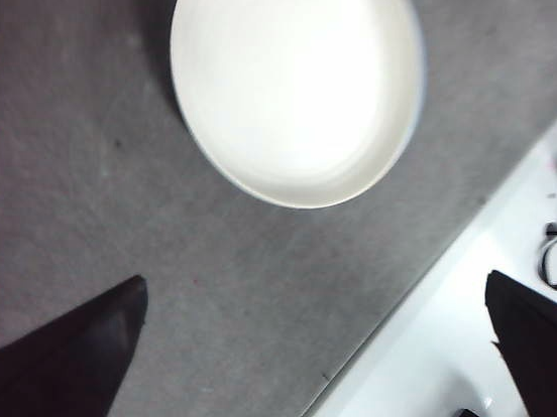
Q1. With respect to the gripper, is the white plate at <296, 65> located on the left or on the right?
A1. left

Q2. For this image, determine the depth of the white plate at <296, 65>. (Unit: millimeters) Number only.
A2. 354

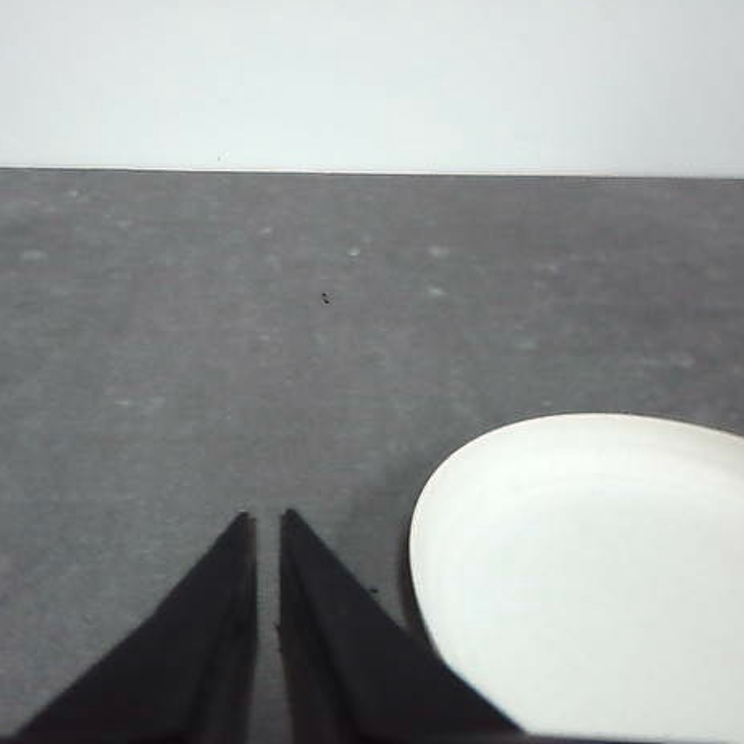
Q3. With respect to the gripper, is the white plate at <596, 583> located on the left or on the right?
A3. right

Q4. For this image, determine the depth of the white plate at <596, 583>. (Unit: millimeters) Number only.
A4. 285

